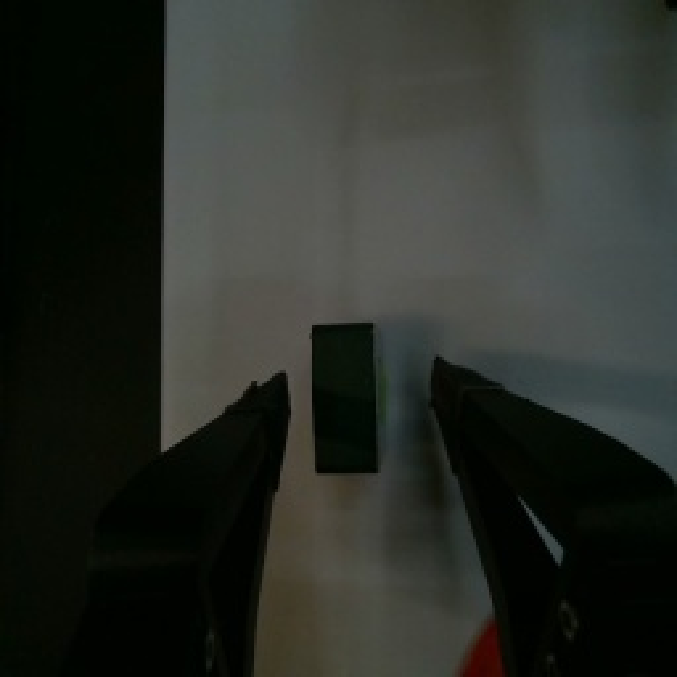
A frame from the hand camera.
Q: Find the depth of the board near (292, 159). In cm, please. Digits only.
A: 17.4
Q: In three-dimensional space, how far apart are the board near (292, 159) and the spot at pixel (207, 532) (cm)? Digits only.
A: 13.0
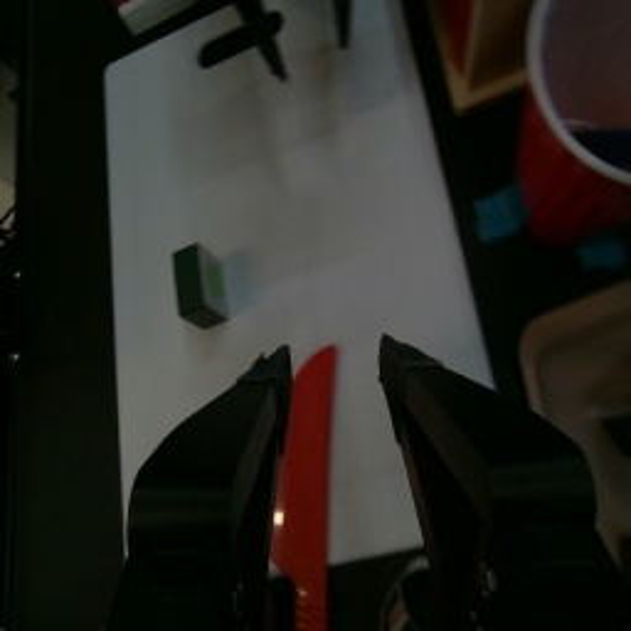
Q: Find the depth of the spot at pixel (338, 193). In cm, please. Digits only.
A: 28.6
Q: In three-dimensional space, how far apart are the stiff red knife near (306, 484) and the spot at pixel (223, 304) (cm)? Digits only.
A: 11.3
